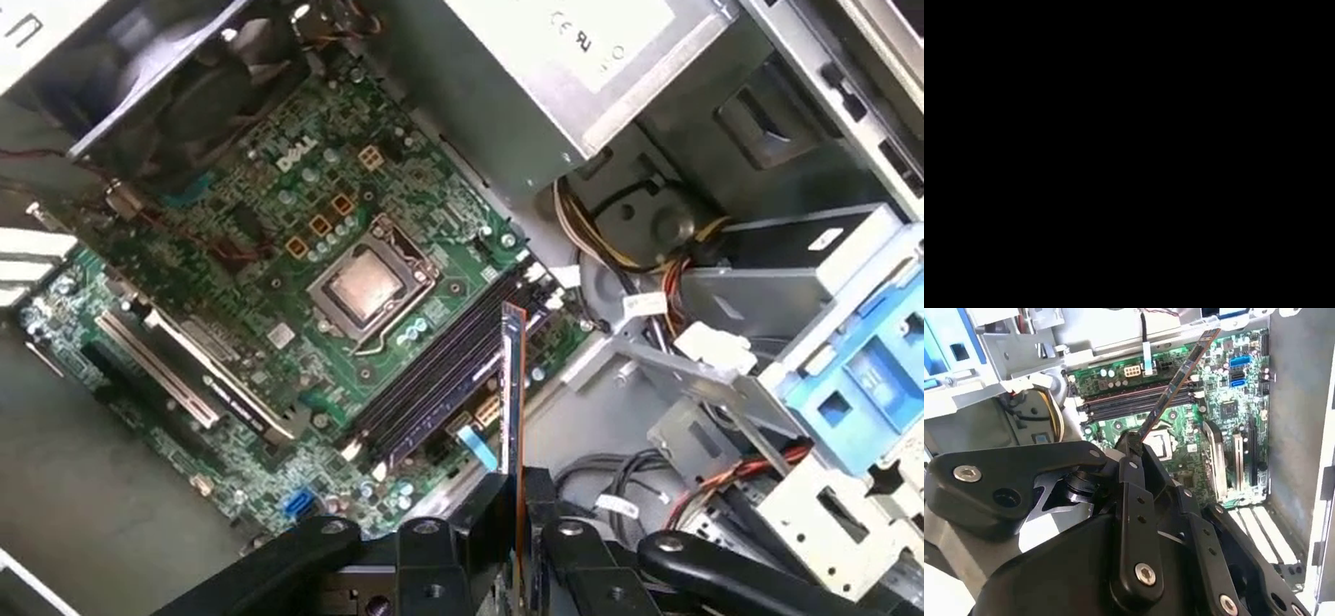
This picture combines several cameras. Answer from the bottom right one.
The spot at (953, 444) farther than the spot at (1170, 560) by? (Unit: mm) Number only.
Answer: 173
The ram at (1181, 378) farther than the spot at (994, 500) by? (Unit: mm) Number only.
Answer: 96
The spot at (1119, 336) farther than the spot at (1086, 524) by? (Unit: mm) Number only.
Answer: 238
The spot at (1286, 578) farther than the spot at (948, 471) by? (Unit: mm) Number only.
Answer: 207
Find the distance between the ram at (1181, 378) and the spot at (948, 471). (Unit: mm) Number only.
Answer: 137
Calculate the distance from the spot at (953, 444) to the spot at (994, 500). (Unit: mm) Number only.
Answer: 236
